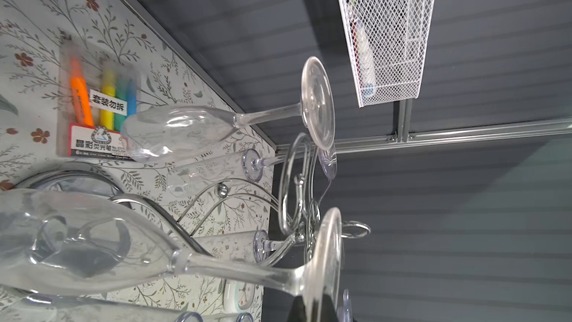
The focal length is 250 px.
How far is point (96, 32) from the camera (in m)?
0.36
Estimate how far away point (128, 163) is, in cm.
39.0
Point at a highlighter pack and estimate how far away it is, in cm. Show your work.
Pixel: (100, 85)
Endpoints: (94, 157), (100, 59)
Size in pixels = sqrt((100 - 94)^2 + (157 - 59)^2) = 98 px
Real size ≈ 12.9 cm
Depth = focal length * real size / size in pixels = 250 * 12.9 / 98 = 32.9 cm
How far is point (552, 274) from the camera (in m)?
0.63
